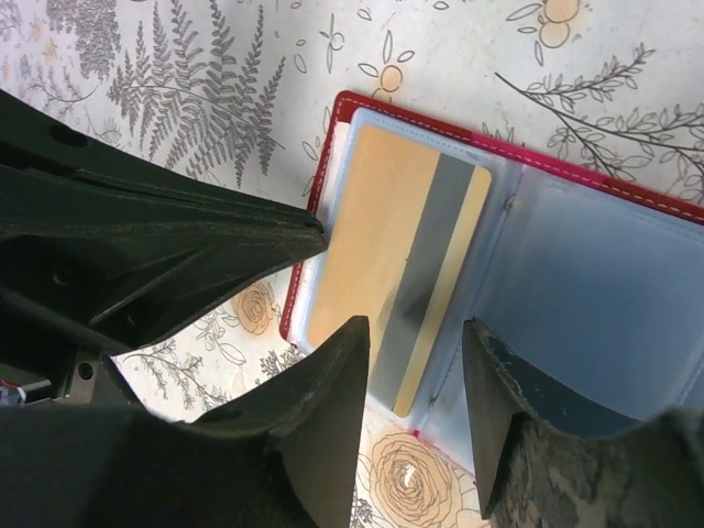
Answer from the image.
claw tip to the gold-tan card at pixel x=415, y=191 distance: 1.7 in
